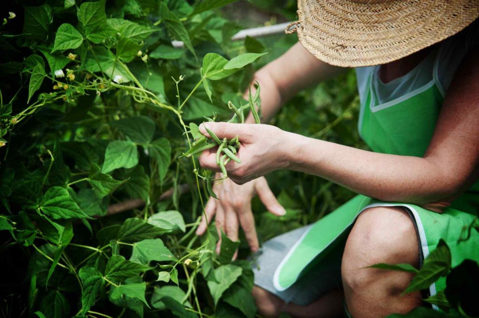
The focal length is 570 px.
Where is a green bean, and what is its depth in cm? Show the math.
Location: (253, 108)
Opposite edges: (250, 87), (257, 123)
Size in pixels = √((257 - 250)² + (123 - 87)²) = 37 px
Actual size ≈ 4.5 cm
Depth = focal length × actual size / size in pixels = 570 × 4.5 / 37 = 69.3 cm
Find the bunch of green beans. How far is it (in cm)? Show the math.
Location: (225, 144)
Opposite edges: (202, 177), (259, 86)
Size in pixels = √((259 - 202)² + (177 - 86)²) = 107 px
Actual size ≈ 12.6 cm
Depth = focal length × actual size / size in pixels = 570 × 12.6 / 107 = 67.1 cm
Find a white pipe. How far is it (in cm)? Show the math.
Location: (249, 33)
Opposite edges: (172, 45), (289, 23)
Size in pixels = √((289 - 172)² + (45 - 23)²) = 119 px
Actual size ≈ 22.8 cm
Depth = focal length × actual size / size in pixels = 570 × 22.8 / 119 = 109.2 cm
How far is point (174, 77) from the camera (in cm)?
89.7
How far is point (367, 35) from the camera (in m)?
0.73
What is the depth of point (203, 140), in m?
0.68
